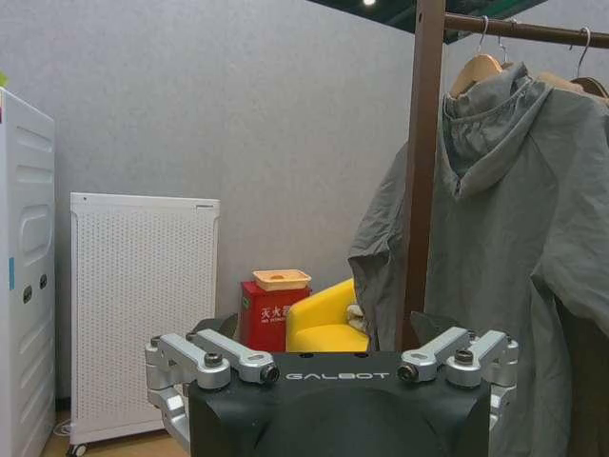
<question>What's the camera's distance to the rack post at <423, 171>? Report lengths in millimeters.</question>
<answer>581 mm</answer>
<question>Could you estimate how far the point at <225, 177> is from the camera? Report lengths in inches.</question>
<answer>79.7 in</answer>
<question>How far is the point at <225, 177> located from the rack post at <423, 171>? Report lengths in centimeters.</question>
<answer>158.5 cm</answer>
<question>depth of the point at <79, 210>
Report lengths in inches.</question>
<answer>55.3 in</answer>
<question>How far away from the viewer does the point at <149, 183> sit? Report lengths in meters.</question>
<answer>1.873 m</answer>
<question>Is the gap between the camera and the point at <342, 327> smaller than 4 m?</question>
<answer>Yes</answer>
